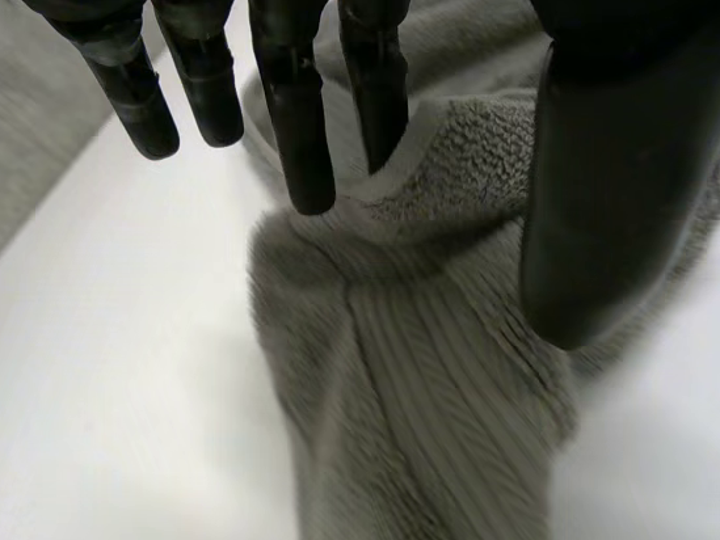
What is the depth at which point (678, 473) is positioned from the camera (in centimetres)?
19.5

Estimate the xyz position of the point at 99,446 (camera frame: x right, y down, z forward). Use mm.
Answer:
(-167, 113, 328)

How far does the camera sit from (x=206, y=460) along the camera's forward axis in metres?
0.28

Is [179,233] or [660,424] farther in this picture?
[179,233]

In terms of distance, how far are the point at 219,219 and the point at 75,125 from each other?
0.39m

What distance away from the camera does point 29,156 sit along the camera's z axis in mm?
620

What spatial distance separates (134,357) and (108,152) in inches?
13.78

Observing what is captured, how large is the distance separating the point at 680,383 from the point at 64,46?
727mm

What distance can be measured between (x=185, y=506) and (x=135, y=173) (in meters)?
0.37

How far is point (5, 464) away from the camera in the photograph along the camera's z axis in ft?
1.21

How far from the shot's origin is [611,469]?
202 mm

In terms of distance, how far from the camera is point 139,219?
1.532 ft

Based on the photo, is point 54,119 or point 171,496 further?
point 54,119

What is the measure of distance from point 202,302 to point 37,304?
23.6cm

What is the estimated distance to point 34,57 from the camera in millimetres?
615

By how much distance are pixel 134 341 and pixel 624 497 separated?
318 millimetres

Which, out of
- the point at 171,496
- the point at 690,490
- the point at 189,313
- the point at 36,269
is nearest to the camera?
the point at 690,490

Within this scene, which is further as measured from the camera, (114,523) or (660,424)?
(114,523)

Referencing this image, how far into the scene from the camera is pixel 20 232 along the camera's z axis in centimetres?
61.0

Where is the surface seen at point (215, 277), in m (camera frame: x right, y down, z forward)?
(-0.099, 0.005, 0.356)

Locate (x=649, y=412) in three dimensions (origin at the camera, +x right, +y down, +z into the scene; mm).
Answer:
(121, 59, 209)

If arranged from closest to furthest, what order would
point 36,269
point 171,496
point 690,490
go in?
point 690,490
point 171,496
point 36,269

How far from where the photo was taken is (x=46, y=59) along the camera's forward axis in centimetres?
62.4
